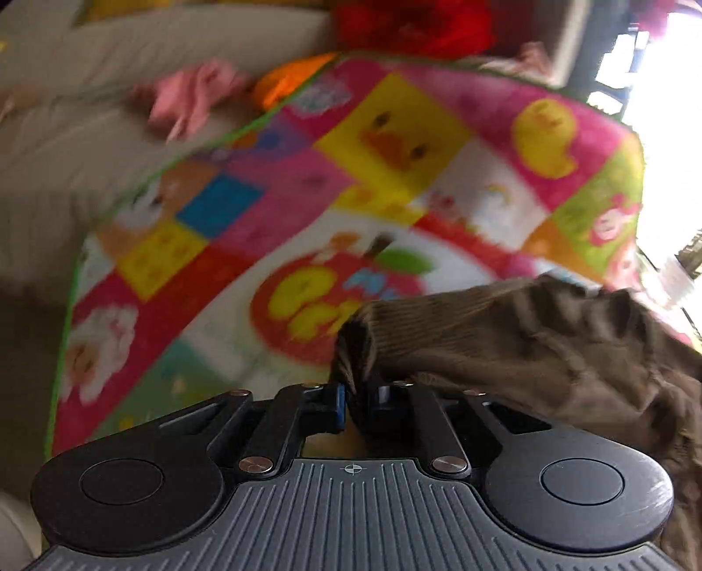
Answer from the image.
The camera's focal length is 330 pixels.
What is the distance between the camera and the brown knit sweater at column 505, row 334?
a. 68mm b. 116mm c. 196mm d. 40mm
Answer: c. 196mm
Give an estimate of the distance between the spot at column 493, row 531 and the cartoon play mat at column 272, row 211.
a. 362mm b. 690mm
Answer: a. 362mm
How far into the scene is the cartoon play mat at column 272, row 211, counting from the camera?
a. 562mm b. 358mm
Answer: b. 358mm
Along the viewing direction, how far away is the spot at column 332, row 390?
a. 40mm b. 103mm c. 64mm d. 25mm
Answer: b. 103mm
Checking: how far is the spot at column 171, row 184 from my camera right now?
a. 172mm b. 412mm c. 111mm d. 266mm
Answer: b. 412mm
